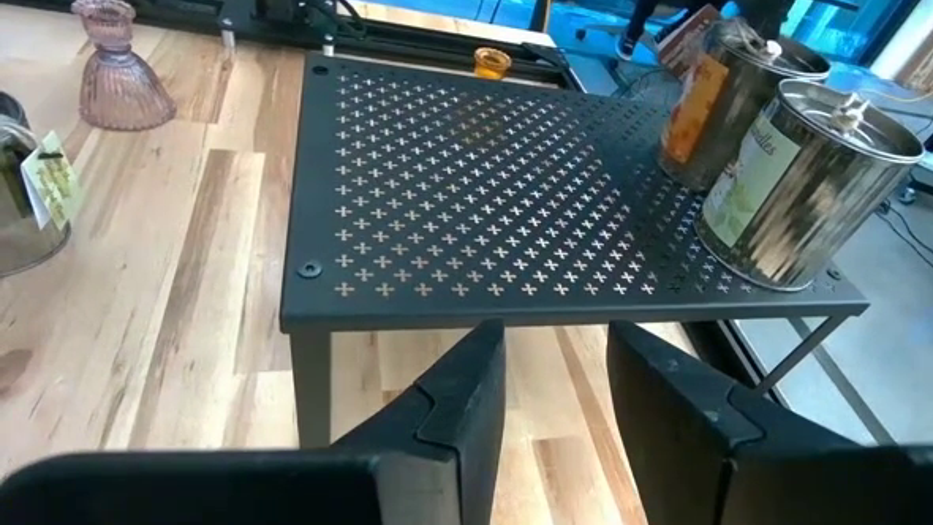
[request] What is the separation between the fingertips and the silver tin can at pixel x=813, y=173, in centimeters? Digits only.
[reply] 19.6
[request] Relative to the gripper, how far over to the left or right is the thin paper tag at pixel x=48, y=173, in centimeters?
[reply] left: 28.8
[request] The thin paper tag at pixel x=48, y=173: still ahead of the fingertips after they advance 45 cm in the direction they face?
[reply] no
